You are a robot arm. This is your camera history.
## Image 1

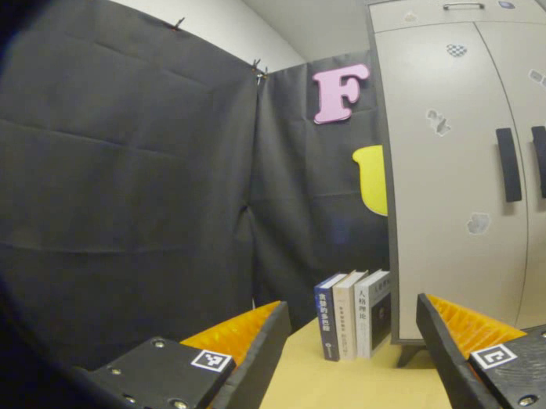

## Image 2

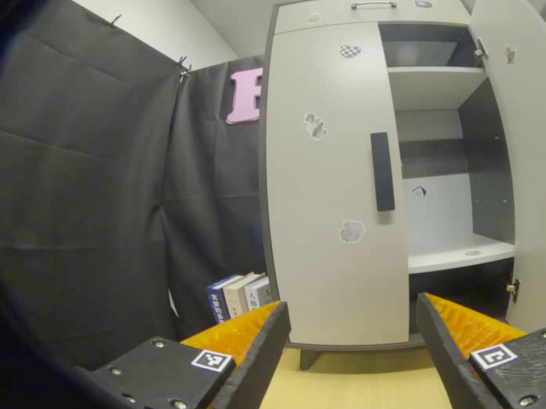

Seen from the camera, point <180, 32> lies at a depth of 60.8 inches.
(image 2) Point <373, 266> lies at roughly 17.0 inches from the camera.
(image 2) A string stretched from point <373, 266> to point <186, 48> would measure 88.3 inches.
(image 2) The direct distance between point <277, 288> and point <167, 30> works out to 83.4 inches.
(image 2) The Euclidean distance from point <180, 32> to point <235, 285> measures 85.1 inches.
